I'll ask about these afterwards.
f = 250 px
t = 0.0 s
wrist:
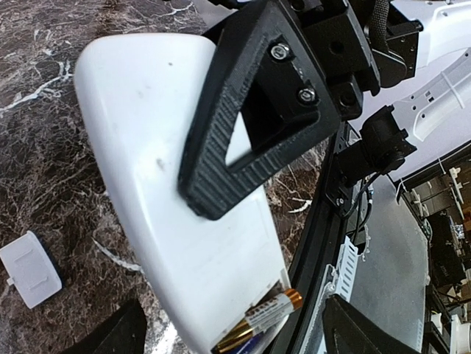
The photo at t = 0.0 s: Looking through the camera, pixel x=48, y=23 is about 225 mm away.
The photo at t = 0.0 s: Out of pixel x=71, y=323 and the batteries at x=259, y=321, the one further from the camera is pixel x=71, y=323.
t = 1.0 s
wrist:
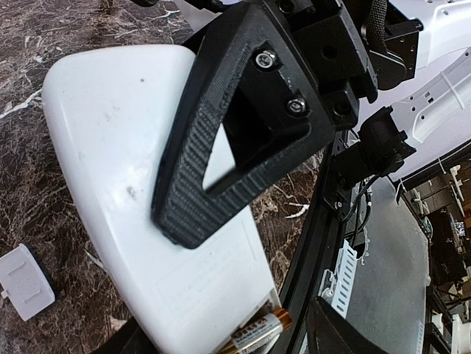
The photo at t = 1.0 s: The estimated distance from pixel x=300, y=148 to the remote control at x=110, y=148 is 64 mm.
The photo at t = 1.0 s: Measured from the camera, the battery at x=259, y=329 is 83 mm away.
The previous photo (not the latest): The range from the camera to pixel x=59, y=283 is 142 mm.
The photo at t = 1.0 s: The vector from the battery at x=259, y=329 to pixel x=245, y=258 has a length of 29 mm.
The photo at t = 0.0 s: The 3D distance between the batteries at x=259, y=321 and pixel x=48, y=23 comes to 381 mm.
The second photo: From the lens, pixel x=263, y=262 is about 94 mm away.
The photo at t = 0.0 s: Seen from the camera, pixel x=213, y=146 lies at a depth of 71 mm.
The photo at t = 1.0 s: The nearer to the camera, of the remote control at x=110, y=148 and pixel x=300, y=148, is the remote control at x=110, y=148.
